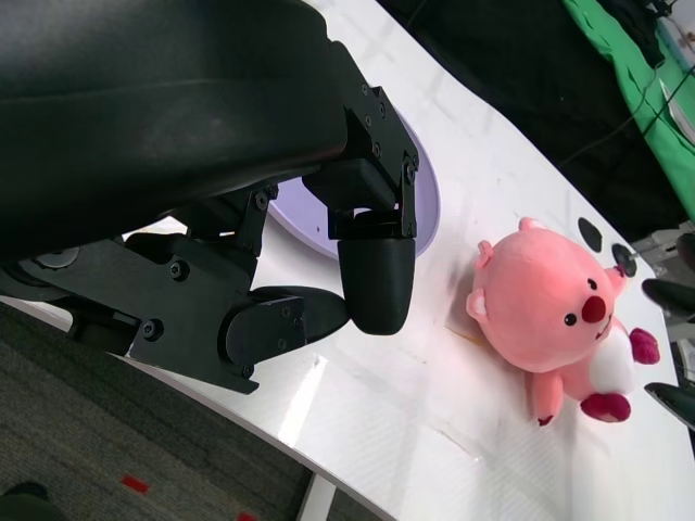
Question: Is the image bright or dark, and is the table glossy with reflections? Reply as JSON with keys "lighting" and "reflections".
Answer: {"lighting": "bright", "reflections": true}

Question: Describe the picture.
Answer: A black robotic gripper hovers over a white table holding a pink plush toy and a partly hidden light purple dish, with dark carpet below and black and green fabric in the background.

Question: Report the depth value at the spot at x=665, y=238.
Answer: 101.5 centimeters

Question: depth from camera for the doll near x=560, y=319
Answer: 32.9 centimeters

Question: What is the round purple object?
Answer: It looks like a light purple plate or shallow dish, partly hidden by the gripper.

